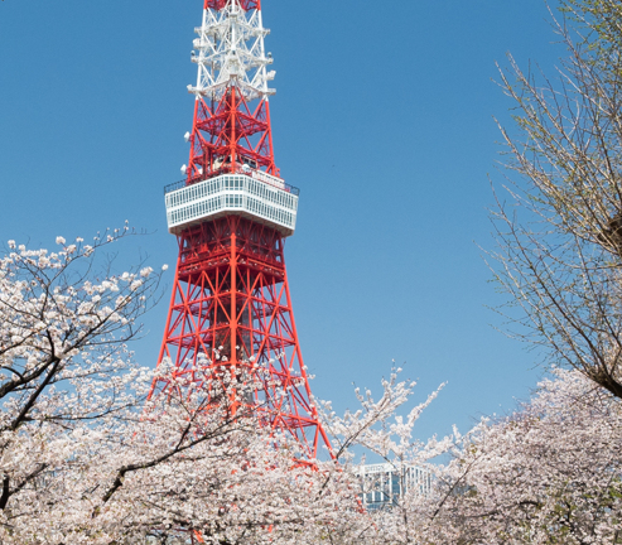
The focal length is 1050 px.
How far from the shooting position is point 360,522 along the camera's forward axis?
20421 millimetres

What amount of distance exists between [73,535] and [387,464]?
9.99 m

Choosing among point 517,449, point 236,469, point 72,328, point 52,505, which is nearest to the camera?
point 72,328

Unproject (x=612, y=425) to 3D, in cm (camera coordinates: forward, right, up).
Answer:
(2126, 585, -294)

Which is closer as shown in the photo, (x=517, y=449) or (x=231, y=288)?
(x=517, y=449)

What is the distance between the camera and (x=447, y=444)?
2169 centimetres

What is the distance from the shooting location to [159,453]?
14907mm

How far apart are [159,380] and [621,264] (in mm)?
12532

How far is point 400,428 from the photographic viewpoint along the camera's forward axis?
20845mm

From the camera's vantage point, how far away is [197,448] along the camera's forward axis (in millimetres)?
14920

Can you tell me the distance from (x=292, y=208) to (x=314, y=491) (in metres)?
34.0

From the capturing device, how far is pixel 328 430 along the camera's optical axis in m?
21.1

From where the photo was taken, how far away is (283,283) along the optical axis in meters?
50.3

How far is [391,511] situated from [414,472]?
933 millimetres

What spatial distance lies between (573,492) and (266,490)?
8.33 metres

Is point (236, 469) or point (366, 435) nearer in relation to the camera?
point (236, 469)

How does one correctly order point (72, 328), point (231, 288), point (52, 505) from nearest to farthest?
point (72, 328) < point (52, 505) < point (231, 288)

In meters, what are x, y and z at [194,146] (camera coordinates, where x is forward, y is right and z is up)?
(52.60, -5.91, 6.38)

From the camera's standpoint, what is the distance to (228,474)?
53.0 feet

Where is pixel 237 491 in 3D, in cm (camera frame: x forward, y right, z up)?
(1642, -114, -334)

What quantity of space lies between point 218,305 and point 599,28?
39.8 m

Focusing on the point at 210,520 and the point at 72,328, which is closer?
the point at 72,328

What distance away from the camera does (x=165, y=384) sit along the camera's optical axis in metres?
18.1
